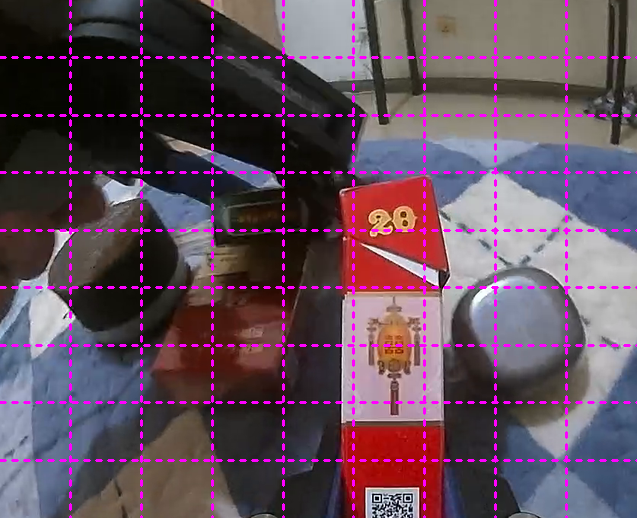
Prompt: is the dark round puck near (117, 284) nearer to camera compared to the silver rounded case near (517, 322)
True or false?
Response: False.

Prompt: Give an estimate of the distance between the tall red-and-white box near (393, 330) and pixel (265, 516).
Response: 0.050 meters

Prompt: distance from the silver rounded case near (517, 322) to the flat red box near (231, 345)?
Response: About 0.107 meters, straight-line.

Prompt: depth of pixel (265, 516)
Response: Somewhere near 0.077 meters.

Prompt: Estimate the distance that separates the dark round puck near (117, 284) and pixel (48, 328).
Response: 0.107 meters or so.

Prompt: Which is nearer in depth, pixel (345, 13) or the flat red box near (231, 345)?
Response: Going with the flat red box near (231, 345).

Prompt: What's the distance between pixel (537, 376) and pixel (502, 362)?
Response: Roughly 0.013 meters in a straight line.

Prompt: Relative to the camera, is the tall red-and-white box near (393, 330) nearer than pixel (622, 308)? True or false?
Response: True.

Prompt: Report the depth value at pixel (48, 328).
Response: About 0.269 meters from the camera.

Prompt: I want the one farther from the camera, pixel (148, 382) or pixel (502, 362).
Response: pixel (148, 382)

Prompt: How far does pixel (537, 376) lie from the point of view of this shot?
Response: Its depth is about 0.141 meters.

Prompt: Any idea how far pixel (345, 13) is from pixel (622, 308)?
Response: Around 1.981 meters, point to point.

